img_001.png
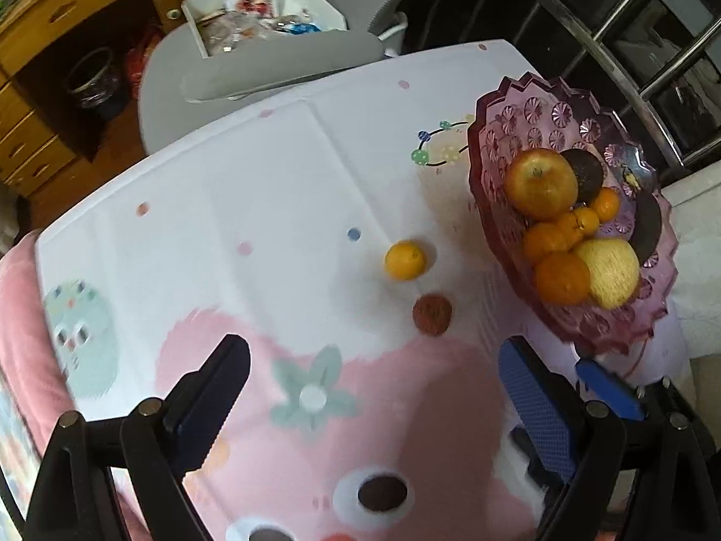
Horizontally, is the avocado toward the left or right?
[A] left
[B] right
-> B
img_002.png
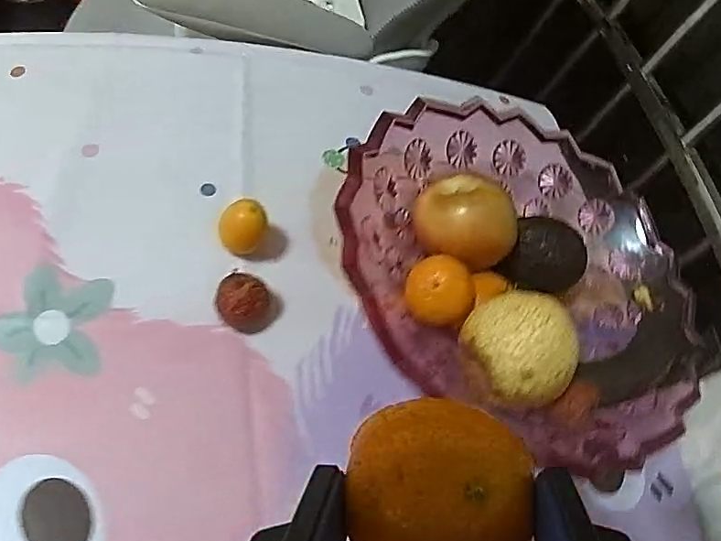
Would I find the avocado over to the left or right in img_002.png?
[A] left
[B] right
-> B
